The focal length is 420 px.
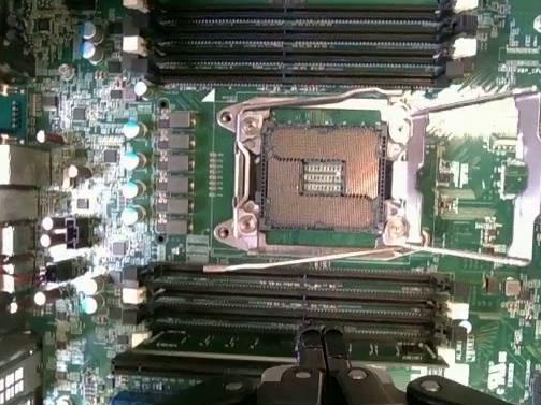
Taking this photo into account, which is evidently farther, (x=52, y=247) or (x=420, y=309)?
(x=52, y=247)

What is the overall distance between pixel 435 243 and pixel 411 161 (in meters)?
0.04

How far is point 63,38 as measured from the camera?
8.58 inches

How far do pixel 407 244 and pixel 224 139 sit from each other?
9.9 centimetres

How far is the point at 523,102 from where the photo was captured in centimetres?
14.1

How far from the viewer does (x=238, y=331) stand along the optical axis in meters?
0.20

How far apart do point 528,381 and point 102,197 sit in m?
0.23

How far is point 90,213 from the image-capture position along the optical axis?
217mm

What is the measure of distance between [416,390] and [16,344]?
19.7 centimetres

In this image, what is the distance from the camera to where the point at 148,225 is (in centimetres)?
21.3

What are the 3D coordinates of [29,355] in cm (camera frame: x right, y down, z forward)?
(-12.0, 7.6, 21.3)

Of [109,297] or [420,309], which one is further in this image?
[109,297]

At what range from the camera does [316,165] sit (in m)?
0.20

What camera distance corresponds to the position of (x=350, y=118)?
0.657 feet

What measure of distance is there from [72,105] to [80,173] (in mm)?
37

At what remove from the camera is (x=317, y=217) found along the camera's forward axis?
20.1 centimetres

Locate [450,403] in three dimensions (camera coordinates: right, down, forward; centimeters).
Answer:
(4.0, 4.5, 9.0)

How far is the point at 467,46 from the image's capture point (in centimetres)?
17.8

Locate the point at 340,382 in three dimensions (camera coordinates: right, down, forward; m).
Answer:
(0.018, 0.046, 0.104)

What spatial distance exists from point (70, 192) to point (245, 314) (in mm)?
108
